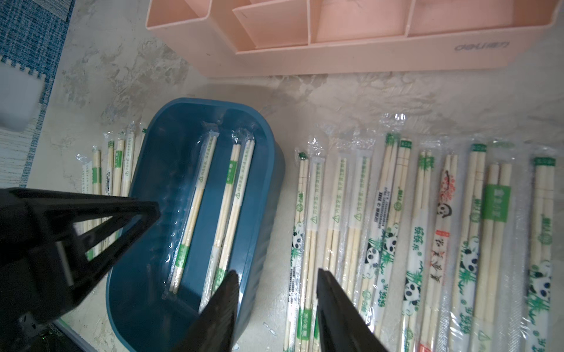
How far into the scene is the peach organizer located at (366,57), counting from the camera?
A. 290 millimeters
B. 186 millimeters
B
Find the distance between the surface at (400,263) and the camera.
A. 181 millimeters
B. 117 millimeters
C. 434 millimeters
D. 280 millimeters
A
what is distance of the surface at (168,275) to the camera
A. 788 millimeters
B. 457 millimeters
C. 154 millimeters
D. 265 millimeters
D
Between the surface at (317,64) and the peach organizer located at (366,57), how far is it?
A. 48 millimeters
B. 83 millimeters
A
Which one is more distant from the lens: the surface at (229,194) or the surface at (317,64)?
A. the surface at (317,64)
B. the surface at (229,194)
B
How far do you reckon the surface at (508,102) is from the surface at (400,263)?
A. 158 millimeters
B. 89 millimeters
A
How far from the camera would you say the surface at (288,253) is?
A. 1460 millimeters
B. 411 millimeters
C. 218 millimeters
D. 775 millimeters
C
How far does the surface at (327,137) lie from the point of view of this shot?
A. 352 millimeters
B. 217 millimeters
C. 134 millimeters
B
